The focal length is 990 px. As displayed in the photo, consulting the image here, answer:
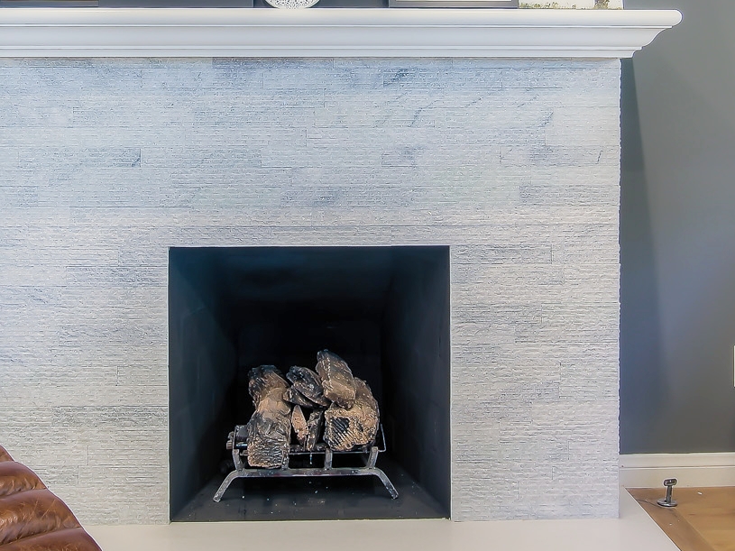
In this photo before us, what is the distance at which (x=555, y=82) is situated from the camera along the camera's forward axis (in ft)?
8.03

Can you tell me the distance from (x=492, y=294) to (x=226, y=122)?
0.79 m

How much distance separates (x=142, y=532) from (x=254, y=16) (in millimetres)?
1276

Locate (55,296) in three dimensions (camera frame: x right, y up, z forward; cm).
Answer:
(-77, -5, 241)

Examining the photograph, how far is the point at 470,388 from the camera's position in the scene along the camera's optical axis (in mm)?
2527

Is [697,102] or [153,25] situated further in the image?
[697,102]

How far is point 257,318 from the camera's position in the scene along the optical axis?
9.48ft

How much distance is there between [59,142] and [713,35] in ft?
5.87

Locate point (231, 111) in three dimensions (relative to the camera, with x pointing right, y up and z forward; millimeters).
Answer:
(-338, 407, 2387)

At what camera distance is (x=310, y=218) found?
2445 mm

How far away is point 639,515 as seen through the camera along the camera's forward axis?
104 inches

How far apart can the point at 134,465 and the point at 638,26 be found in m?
1.62

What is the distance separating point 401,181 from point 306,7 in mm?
489

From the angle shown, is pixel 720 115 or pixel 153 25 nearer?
pixel 153 25

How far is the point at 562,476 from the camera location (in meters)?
2.57

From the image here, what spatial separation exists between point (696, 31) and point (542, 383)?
108 centimetres

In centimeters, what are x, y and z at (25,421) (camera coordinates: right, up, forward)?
(-85, -36, 243)

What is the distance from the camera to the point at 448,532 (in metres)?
2.50

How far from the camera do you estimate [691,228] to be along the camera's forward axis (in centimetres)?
282

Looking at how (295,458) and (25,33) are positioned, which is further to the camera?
(295,458)

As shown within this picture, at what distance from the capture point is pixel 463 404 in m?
2.53
